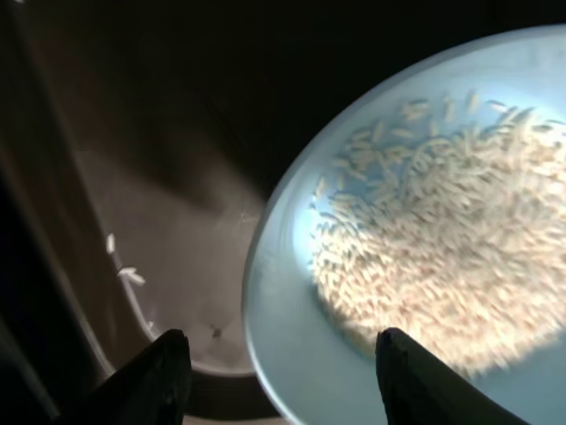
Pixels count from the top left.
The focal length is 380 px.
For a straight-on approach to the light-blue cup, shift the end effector 3 in to the right and 1 in down.
